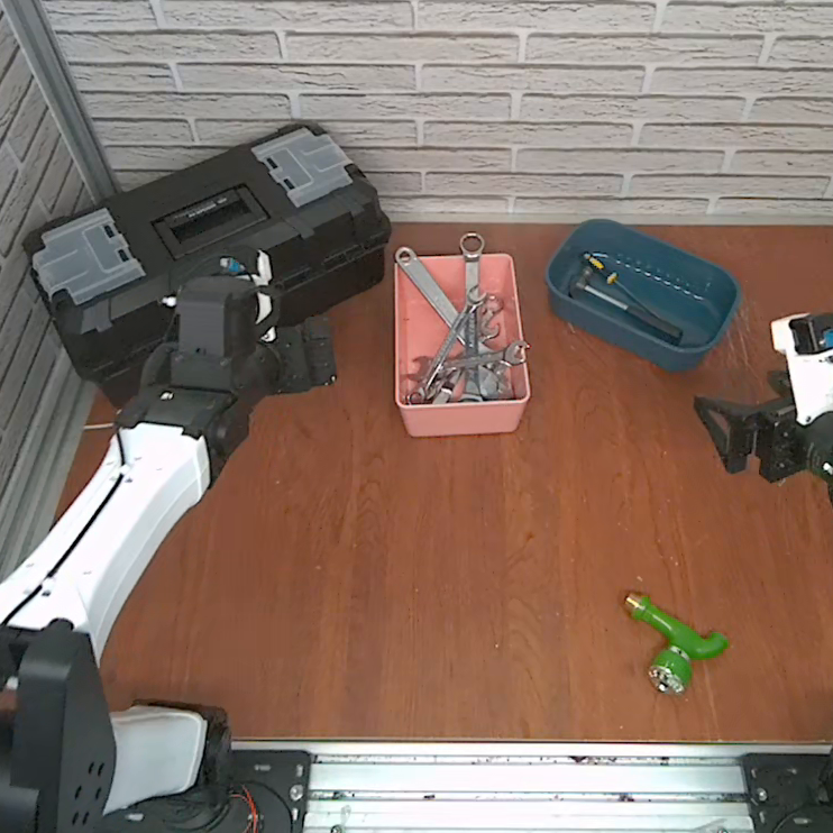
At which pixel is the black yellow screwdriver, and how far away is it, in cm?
(592, 257), 115.7 cm
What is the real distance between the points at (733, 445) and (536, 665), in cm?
32.0
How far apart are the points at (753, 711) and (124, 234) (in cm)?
86.0
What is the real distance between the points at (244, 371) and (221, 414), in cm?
10.2
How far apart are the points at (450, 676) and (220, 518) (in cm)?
31.5
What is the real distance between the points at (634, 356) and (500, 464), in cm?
23.7
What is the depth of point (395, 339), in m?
0.988
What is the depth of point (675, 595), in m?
0.882
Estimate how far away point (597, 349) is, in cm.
107.8
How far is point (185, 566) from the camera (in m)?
0.898
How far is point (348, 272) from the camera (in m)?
1.040
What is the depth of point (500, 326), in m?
1.095
